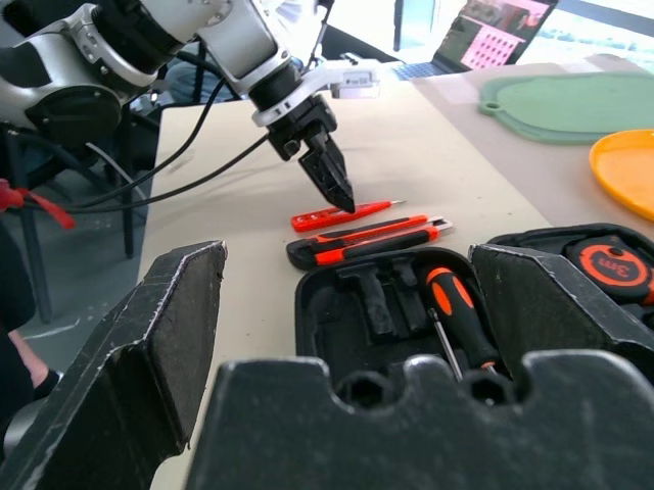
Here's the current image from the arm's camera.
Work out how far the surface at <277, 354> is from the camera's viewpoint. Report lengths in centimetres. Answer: 29.4 centimetres.
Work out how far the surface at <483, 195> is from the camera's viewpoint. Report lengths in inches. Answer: 16.8 inches.
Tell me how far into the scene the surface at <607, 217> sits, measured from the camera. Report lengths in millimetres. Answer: 388 millimetres.
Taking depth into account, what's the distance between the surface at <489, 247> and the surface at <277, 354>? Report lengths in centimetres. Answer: 22.7 centimetres.
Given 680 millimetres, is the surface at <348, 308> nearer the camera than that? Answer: Yep.
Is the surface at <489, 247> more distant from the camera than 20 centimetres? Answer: Nope.
